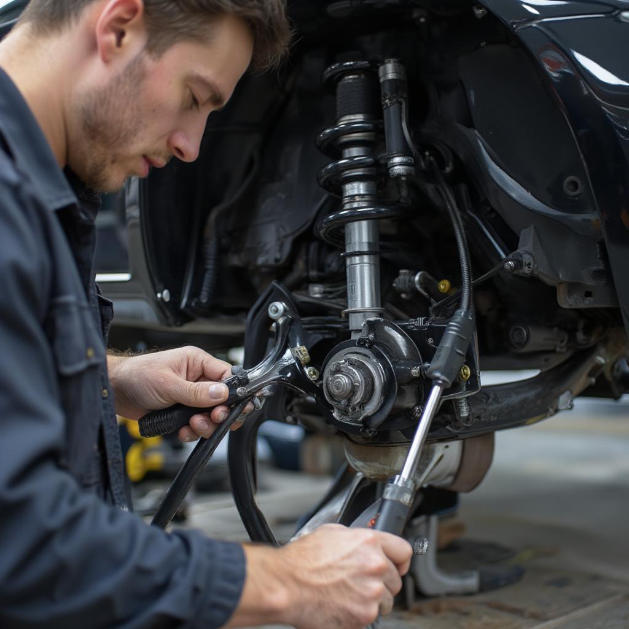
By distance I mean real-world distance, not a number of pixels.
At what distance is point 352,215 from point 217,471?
2.83 m

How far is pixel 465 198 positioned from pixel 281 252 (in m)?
0.49

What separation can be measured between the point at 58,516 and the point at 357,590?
0.37 metres

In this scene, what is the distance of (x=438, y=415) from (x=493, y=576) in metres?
0.97

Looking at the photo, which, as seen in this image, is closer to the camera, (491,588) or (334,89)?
(334,89)

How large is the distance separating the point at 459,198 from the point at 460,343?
1.37 feet

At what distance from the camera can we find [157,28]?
103cm

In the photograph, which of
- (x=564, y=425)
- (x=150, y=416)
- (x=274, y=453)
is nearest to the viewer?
(x=150, y=416)

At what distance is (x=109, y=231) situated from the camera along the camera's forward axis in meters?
2.79

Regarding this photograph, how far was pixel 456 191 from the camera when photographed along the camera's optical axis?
155cm

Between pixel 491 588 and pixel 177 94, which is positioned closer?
pixel 177 94

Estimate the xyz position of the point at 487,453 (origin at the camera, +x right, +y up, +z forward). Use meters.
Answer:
(0.42, -0.34, 1.79)

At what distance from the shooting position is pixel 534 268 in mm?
1319

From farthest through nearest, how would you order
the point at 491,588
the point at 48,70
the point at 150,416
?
the point at 491,588, the point at 150,416, the point at 48,70

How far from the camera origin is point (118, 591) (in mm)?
768

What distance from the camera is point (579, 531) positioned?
2.80 m

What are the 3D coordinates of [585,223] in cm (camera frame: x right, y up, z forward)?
(49, 16, 132)

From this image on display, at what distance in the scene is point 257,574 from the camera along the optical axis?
85 cm

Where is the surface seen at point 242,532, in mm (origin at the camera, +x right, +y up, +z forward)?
(-272, -830, 2791)

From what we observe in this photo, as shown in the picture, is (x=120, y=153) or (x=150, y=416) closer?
(x=120, y=153)

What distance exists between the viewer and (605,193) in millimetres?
1233

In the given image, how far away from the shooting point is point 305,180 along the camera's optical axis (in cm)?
178

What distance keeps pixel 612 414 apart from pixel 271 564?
7371 millimetres
